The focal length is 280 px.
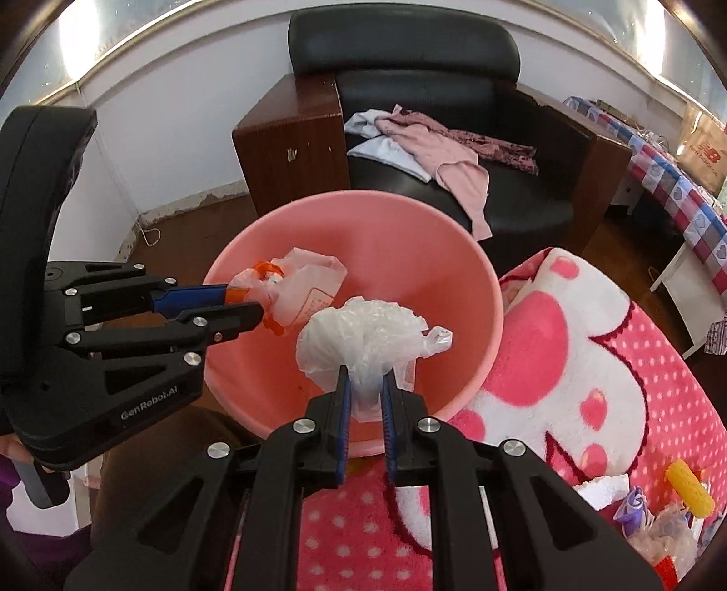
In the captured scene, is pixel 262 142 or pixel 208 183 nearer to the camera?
pixel 262 142

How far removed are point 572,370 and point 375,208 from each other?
8.92 inches

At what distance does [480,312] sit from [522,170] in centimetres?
60.2

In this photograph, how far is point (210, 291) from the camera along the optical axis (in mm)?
149

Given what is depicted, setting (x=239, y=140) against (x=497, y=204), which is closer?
(x=239, y=140)

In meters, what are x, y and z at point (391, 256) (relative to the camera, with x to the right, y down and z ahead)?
(0.029, -0.047, 0.297)

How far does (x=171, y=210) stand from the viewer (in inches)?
47.50

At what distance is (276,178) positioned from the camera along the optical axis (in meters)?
0.439

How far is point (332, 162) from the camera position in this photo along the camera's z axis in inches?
16.86

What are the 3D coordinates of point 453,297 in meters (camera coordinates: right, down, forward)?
(0.080, -0.003, 0.244)

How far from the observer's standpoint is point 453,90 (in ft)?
2.276

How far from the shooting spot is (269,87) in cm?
83.3

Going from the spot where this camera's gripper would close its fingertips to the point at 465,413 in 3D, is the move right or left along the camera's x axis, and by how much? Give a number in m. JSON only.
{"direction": "right", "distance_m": 0.061}

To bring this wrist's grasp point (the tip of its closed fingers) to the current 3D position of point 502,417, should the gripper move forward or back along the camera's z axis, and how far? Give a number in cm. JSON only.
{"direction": "forward", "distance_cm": 2.7}

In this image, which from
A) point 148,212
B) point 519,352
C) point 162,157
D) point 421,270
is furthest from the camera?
point 148,212

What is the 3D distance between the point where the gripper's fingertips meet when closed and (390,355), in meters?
0.018

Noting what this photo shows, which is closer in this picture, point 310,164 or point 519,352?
point 519,352

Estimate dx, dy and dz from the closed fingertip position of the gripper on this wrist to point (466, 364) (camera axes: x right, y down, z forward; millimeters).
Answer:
(64, 5, 40)

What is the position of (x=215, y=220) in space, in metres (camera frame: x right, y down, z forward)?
(-0.697, -0.372, 1.138)

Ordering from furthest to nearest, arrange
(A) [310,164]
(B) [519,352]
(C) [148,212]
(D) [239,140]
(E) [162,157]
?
(C) [148,212]
(E) [162,157]
(A) [310,164]
(D) [239,140]
(B) [519,352]

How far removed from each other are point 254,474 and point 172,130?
142.3 cm

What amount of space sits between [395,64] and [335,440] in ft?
3.246

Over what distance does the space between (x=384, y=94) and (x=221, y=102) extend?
2.290 ft

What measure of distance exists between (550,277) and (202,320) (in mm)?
263

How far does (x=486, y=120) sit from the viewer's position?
2.429 feet

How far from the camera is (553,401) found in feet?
0.525

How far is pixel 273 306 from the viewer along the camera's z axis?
16.9 centimetres
